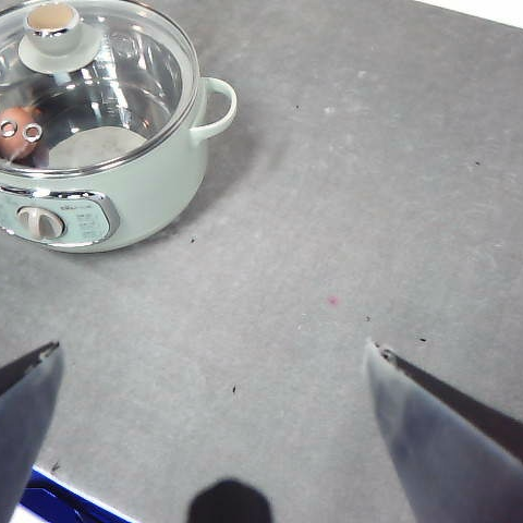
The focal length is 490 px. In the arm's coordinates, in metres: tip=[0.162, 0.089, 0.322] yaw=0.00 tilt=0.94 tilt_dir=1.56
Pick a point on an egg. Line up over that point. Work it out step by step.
Egg: pixel (14, 131)
Where the gripper would land: (210, 501)
Error right in the image: about -0.206 m
Error up in the image: about 0.323 m
Image right, in the arm's axes = (cos(yaw), sin(yaw)) = (cos(0.00), sin(0.00)) = (1.000, 0.000)
Image up, in the arm's axes = (-sin(yaw), cos(yaw)) = (0.000, 1.000)
Move = error right * image right + error up * image up = -0.206 * (1.000, 0.000) + 0.323 * (0.000, 1.000) = (-0.206, 0.323) m
Goal = tip + move = (0.162, 0.089) + (-0.206, 0.323) = (-0.044, 0.412) m
Length of the move = sqrt((-0.206)^2 + 0.323^2) = 0.383 m
Already lined up (within 0.02 m)? 0.383 >= 0.02, so no
